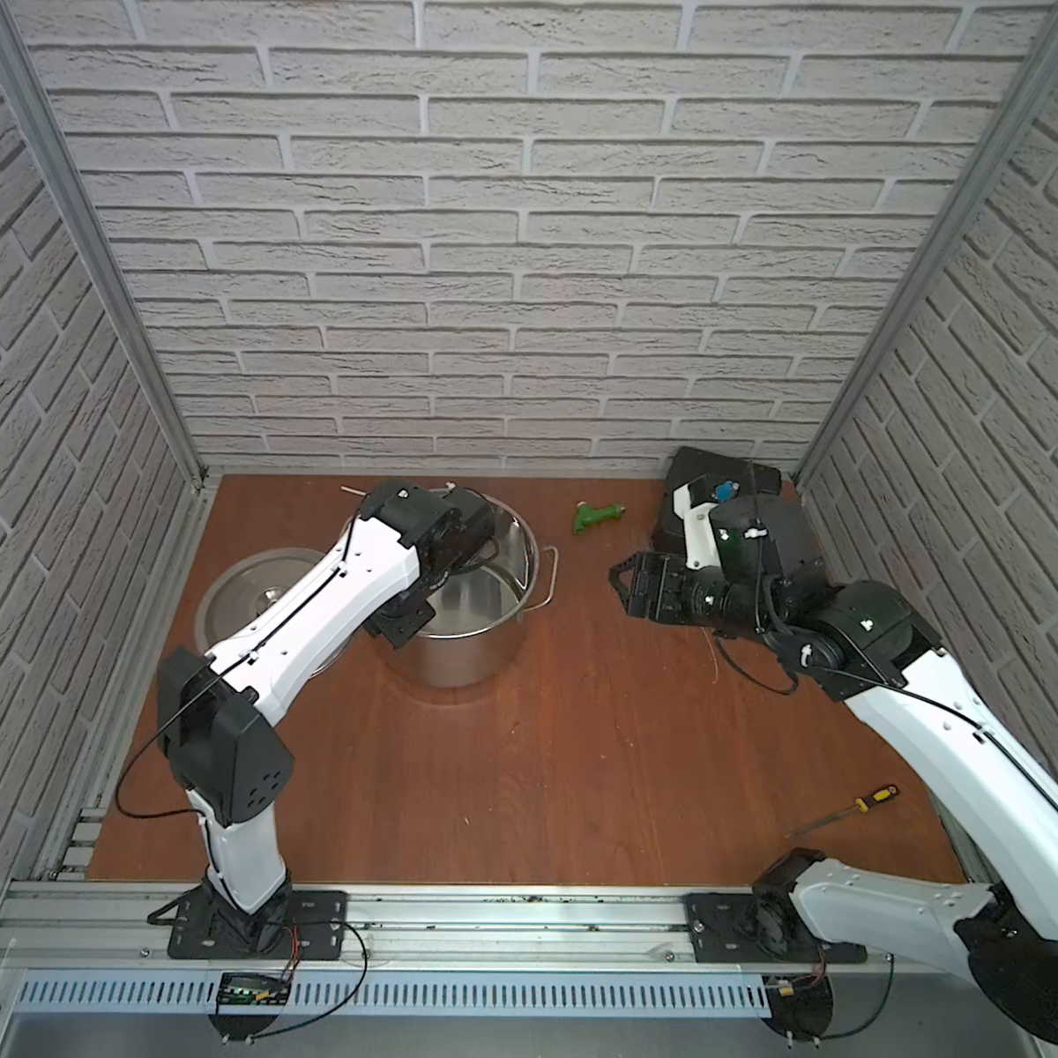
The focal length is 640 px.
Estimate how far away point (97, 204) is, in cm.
88.5
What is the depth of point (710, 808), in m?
0.848
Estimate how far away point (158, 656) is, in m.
0.993
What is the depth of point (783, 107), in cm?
79.0
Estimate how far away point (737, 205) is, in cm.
88.0
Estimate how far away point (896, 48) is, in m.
0.741
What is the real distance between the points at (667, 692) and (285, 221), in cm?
87.9
